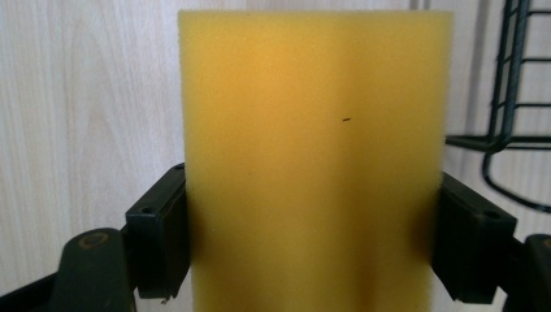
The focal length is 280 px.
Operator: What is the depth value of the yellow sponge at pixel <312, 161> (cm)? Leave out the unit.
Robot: 7.0
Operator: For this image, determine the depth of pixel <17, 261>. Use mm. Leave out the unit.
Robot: 152
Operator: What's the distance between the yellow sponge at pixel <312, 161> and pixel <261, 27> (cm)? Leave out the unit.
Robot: 3.3
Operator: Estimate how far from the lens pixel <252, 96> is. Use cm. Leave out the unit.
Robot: 6.7
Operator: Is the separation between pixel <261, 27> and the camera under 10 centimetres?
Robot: yes
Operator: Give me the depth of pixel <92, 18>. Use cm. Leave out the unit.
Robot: 13.3
